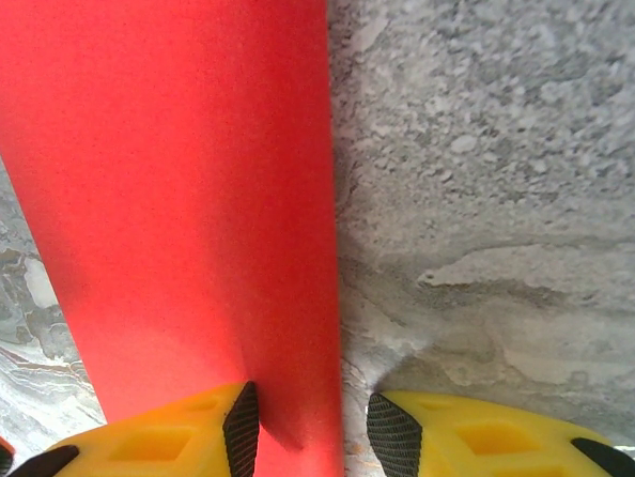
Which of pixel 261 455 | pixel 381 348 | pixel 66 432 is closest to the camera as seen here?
pixel 381 348

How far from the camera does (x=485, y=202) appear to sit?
0.062 m

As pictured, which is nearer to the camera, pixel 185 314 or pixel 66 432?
pixel 185 314

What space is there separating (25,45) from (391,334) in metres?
0.091

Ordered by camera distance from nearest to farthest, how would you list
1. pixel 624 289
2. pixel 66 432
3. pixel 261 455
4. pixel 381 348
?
pixel 624 289, pixel 381 348, pixel 261 455, pixel 66 432

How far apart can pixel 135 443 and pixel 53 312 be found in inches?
2.98

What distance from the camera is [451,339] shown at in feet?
0.246

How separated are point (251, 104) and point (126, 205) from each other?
1.62 inches

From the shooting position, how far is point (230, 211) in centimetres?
7.9

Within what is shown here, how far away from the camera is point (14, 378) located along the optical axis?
159 millimetres

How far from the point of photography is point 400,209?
0.223ft

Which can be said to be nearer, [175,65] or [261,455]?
[175,65]

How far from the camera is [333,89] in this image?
6.4 cm

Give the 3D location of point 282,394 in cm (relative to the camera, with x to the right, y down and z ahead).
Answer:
(-0.8, 3.5, 9.4)

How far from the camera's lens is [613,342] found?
0.209 feet

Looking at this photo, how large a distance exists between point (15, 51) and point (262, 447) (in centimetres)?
10.6

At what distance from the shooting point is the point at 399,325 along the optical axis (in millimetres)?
78

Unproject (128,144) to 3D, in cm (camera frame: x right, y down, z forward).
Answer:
(-3.7, -1.8, 8.2)

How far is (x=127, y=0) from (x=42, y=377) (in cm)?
13.8

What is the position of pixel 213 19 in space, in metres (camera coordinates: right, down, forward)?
(-0.016, -0.033, 0.063)

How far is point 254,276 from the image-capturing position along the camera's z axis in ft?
0.272

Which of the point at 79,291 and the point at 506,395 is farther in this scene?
the point at 79,291

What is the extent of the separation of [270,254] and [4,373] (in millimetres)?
149
